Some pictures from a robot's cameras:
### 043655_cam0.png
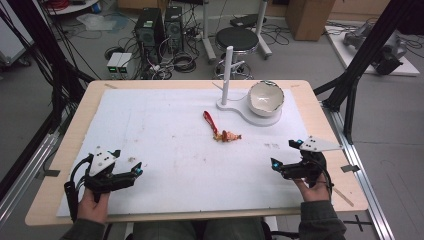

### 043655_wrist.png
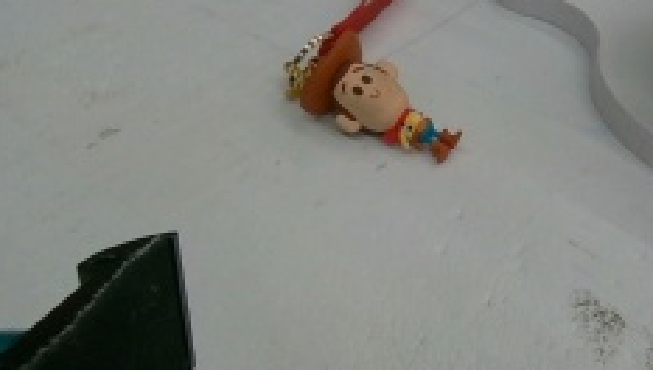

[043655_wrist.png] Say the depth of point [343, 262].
219mm

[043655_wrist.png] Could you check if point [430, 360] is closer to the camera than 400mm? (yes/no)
yes

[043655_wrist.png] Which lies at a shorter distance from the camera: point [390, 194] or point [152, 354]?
point [152, 354]

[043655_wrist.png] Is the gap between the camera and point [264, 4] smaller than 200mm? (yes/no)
no

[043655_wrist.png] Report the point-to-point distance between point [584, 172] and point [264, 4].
217mm

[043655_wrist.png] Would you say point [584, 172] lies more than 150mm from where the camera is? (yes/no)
yes

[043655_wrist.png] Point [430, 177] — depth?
248mm

